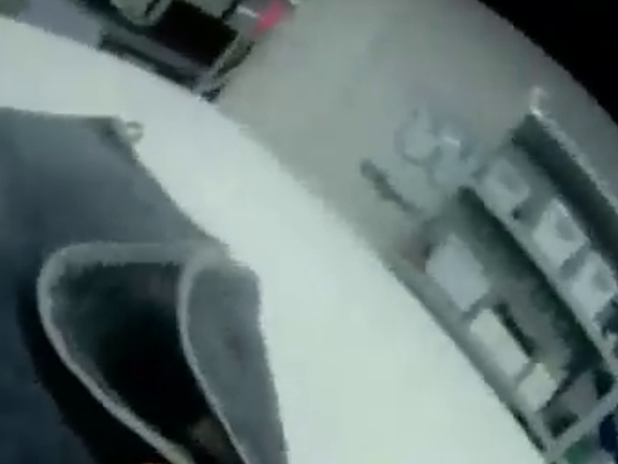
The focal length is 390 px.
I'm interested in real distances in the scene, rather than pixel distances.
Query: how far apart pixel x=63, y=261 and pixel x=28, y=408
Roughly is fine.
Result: 0.07m
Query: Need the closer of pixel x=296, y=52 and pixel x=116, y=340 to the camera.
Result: pixel x=116, y=340
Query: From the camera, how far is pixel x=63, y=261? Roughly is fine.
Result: 0.14m
